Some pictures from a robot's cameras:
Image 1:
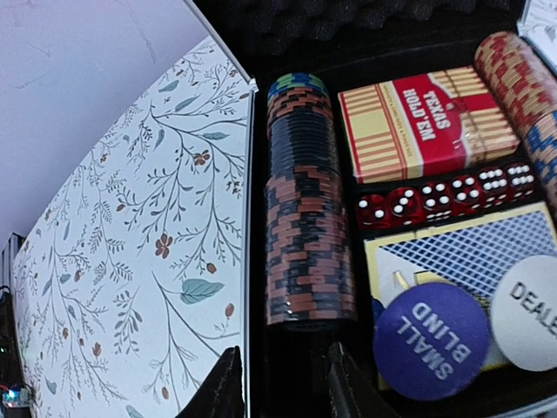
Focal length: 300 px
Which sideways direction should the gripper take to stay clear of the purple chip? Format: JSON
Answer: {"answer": "left"}
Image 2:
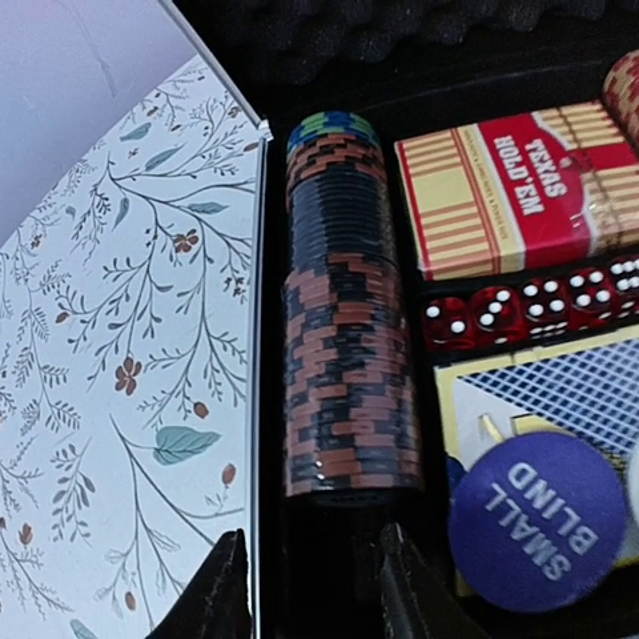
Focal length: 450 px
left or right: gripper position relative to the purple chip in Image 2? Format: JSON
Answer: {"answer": "left"}
